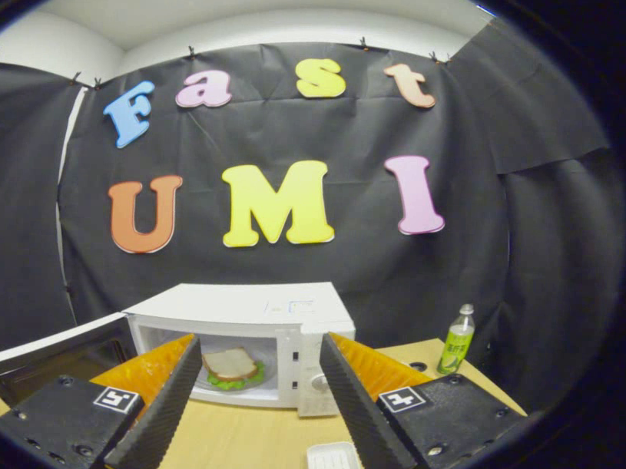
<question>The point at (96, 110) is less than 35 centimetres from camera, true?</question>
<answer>no</answer>
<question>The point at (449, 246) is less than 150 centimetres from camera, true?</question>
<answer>yes</answer>
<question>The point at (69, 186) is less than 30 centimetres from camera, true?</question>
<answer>no</answer>
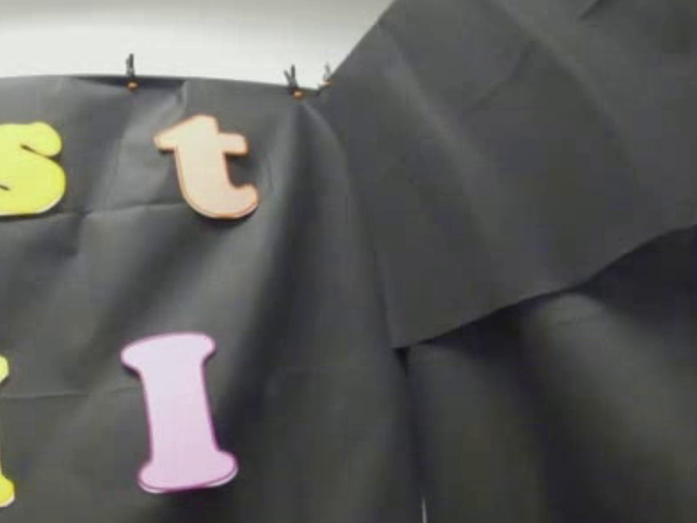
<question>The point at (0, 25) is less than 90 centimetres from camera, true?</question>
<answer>no</answer>
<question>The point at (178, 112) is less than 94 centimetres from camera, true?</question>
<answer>no</answer>
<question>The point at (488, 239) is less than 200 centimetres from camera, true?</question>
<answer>yes</answer>
